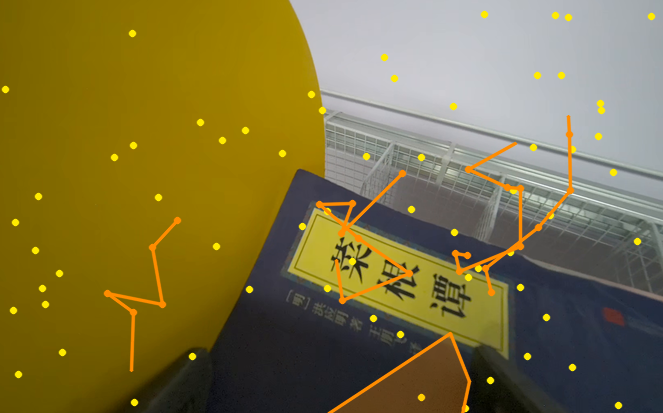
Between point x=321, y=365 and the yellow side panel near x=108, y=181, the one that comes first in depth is the yellow side panel near x=108, y=181.
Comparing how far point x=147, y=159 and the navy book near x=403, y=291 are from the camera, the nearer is point x=147, y=159.
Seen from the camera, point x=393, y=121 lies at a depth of 31.6 centimeters.
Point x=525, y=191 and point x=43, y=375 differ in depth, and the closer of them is point x=43, y=375.
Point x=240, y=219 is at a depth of 10.5 centimeters.
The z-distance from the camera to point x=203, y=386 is 9.5 centimeters.
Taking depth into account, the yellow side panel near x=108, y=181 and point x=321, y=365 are 8.3 centimeters apart.
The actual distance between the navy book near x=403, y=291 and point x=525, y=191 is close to 22.4 centimeters.
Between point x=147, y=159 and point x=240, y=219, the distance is 4.1 centimeters.
